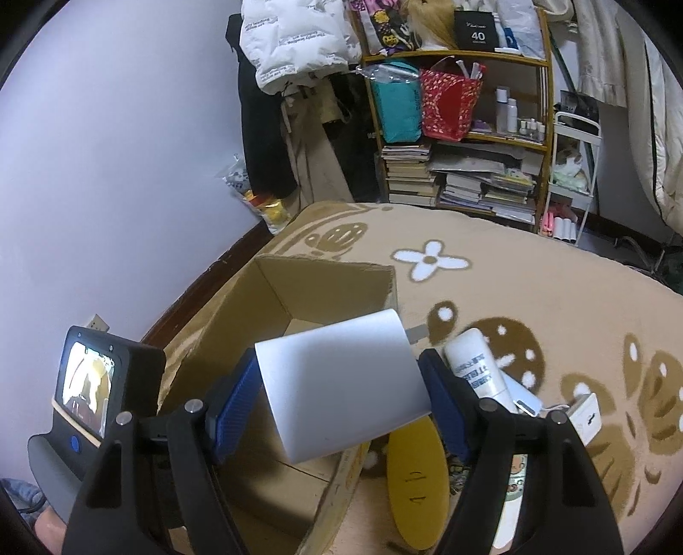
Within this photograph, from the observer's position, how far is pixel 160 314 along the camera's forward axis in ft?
3.21

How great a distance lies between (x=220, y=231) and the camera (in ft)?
3.75

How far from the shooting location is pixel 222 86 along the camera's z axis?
2.743 ft

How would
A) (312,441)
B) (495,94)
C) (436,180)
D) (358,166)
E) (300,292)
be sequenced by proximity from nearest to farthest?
(312,441)
(300,292)
(495,94)
(436,180)
(358,166)

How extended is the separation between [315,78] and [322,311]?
2.997 ft

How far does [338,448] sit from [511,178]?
1091 mm

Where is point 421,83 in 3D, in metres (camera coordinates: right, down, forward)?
(0.271, -0.674, 0.673)

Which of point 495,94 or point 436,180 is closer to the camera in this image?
point 495,94

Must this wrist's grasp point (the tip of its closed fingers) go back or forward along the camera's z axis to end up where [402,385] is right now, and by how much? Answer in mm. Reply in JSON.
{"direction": "back", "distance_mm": 30}

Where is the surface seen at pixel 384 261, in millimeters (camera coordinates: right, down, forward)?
(64, -32, 384)

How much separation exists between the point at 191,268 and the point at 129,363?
3.752 ft

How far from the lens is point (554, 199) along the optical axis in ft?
2.64

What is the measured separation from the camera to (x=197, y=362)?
20.4 cm

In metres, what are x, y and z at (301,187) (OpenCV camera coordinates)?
(-0.171, -0.414, 1.082)

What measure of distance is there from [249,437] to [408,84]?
3.273 ft

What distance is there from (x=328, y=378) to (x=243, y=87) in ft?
3.58

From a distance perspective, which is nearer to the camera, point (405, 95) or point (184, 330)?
point (184, 330)

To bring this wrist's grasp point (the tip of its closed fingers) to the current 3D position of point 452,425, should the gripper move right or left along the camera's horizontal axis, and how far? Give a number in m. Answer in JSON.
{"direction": "right", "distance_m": 0.036}

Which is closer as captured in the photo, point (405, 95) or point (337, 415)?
point (337, 415)

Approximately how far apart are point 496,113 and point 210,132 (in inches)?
45.90

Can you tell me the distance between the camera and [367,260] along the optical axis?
392 mm

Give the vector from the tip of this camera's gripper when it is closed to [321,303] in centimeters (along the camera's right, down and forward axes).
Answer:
(-2.2, -1.4, 15.3)

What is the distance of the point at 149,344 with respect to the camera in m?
0.93

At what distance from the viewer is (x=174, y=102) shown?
716 millimetres

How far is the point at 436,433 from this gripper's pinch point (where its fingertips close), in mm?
142

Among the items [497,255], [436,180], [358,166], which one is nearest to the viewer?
[497,255]

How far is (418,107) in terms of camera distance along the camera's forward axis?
2.452ft
